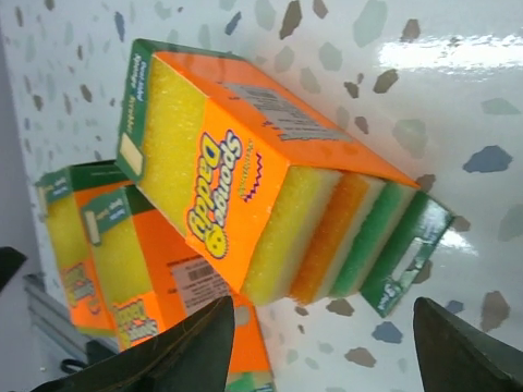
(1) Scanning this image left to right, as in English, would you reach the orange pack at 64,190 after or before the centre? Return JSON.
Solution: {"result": "before"}
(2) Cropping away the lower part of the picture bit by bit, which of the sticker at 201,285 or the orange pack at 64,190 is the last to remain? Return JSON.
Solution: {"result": "the orange pack"}
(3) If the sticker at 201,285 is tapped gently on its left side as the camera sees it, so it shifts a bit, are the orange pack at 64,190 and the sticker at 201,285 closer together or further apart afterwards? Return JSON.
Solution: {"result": "further apart"}
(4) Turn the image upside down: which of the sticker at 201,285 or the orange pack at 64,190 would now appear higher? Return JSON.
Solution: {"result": "the sticker"}
